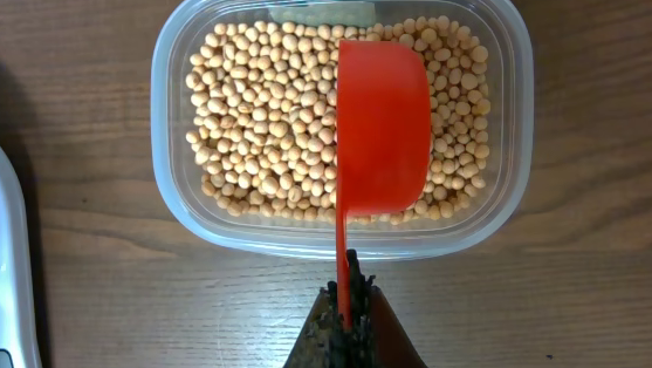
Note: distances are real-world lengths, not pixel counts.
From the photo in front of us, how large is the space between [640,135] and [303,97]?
0.19 metres

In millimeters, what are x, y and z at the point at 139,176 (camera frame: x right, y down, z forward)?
(-121, -5, 251)

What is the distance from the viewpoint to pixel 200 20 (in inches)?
6.60

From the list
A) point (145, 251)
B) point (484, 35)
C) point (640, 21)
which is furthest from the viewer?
point (145, 251)

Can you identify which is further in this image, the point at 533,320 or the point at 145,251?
the point at 145,251

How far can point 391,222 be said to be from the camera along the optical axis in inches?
6.64

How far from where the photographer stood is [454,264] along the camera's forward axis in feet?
0.73

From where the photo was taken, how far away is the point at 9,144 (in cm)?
26.4

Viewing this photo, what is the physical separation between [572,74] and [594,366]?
0.555 ft

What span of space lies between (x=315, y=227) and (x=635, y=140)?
0.607ft

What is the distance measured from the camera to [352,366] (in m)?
0.06

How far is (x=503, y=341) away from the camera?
0.22 meters

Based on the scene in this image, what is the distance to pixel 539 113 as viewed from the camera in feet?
0.69

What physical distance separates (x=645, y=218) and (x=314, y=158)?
19.1 centimetres

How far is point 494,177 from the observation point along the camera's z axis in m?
0.16

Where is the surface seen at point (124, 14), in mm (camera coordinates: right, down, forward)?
(-129, -108, 246)
